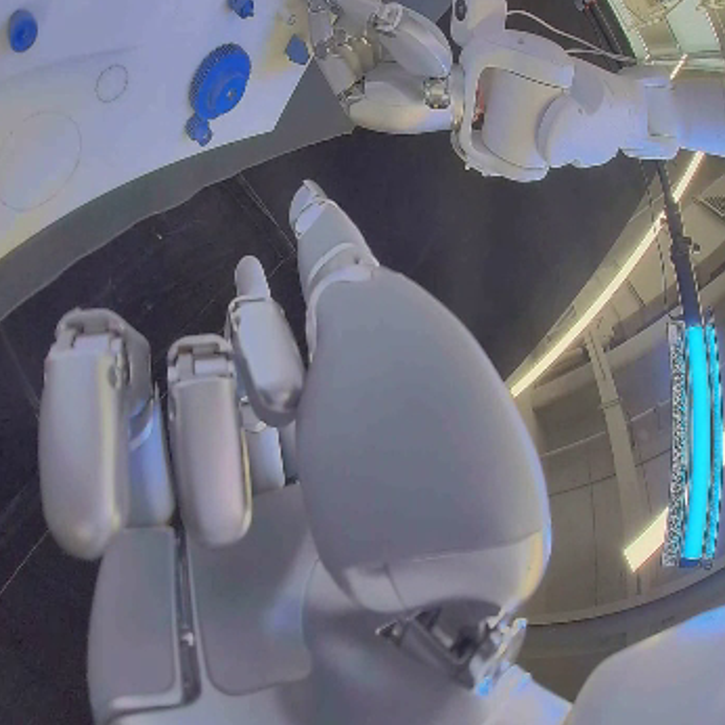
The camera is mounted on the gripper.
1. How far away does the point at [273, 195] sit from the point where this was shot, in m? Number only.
0.898
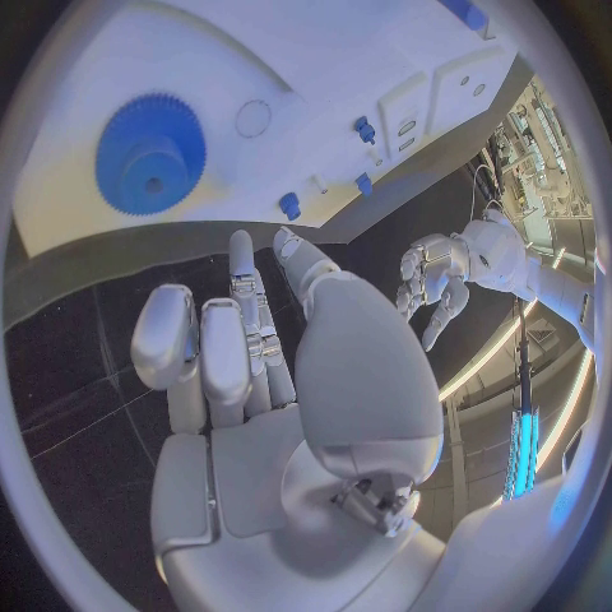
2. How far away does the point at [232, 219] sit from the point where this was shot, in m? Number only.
0.163
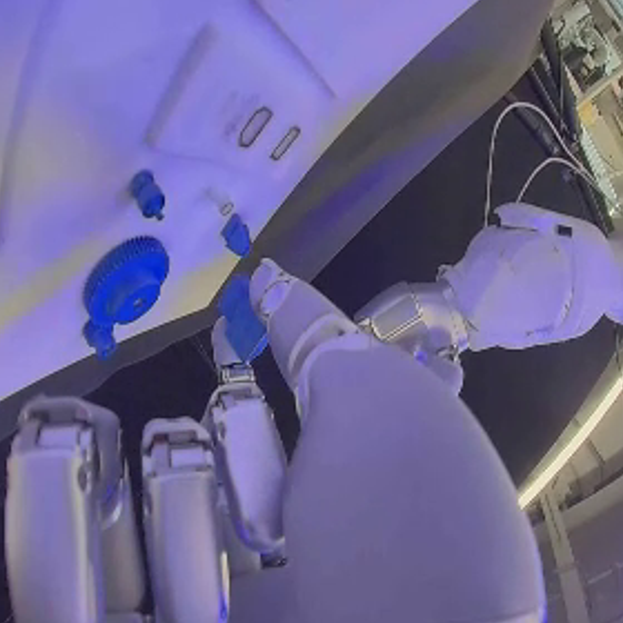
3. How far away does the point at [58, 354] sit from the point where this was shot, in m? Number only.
0.170
